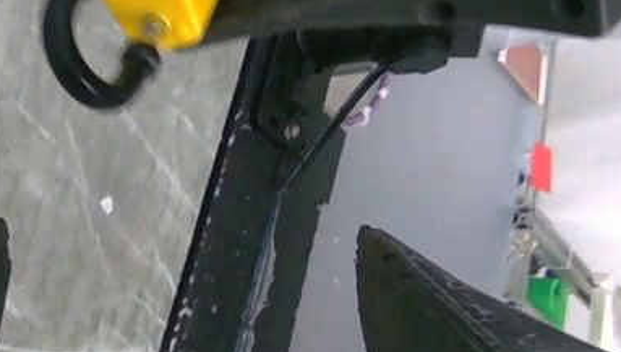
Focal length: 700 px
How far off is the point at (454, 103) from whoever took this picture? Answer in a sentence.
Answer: It's about 0.774m away.
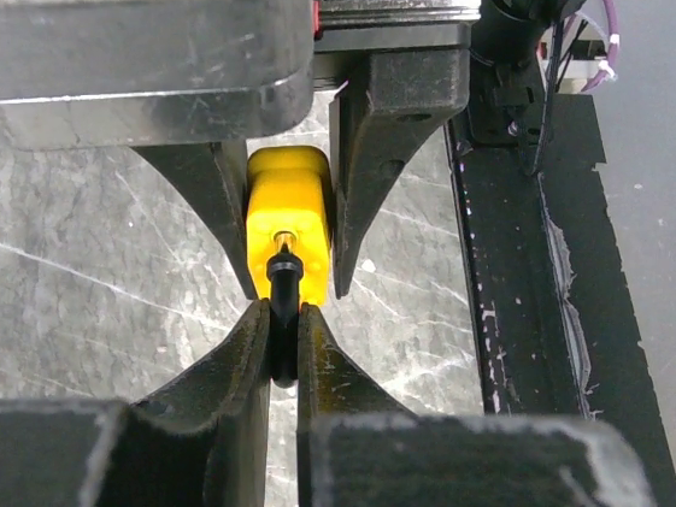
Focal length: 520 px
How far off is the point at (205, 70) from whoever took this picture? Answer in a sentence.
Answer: It's about 0.062m away.
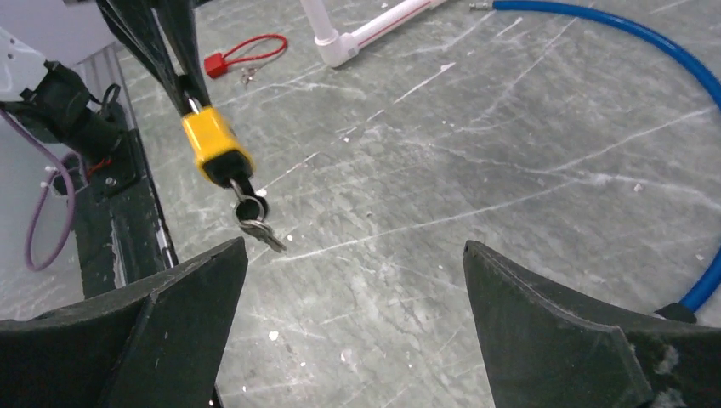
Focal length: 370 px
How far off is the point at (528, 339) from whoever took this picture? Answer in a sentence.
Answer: It's about 0.089m away.
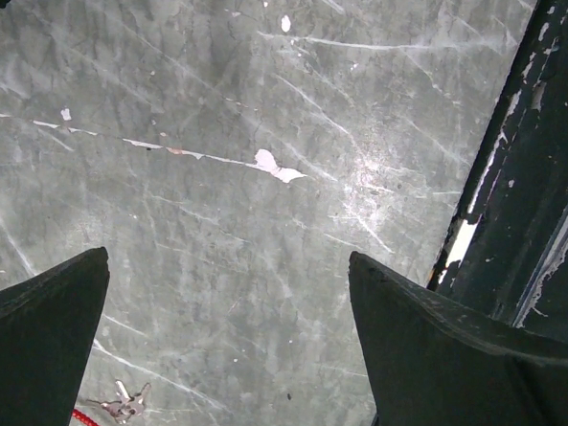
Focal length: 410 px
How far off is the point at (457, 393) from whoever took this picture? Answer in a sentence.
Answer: It's about 0.077m away.
